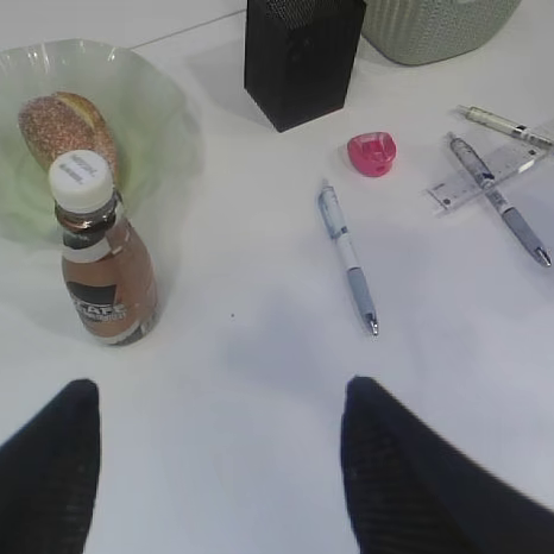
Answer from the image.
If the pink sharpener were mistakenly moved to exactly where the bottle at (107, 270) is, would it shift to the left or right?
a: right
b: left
b: left

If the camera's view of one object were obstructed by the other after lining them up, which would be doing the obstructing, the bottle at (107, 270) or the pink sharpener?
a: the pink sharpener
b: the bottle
b: the bottle

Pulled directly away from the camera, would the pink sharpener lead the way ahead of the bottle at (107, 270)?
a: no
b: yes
b: yes

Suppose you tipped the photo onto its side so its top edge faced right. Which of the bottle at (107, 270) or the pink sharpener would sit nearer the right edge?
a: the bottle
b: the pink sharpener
b: the pink sharpener

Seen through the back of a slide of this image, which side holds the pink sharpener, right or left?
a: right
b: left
b: left

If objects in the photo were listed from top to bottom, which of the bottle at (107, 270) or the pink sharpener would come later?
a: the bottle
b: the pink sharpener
a: the bottle

